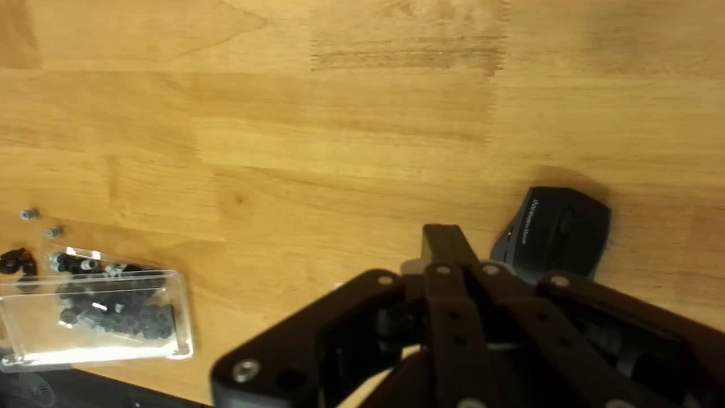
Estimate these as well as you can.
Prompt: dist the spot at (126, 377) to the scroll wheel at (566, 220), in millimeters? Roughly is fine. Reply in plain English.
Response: I'd say 538 mm.

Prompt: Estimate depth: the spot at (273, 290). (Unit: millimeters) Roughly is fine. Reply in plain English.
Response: The depth is 398 mm.

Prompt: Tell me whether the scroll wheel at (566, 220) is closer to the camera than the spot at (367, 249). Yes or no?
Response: Yes.

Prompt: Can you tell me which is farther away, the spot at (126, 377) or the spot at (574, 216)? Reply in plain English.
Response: Probably the spot at (126, 377).

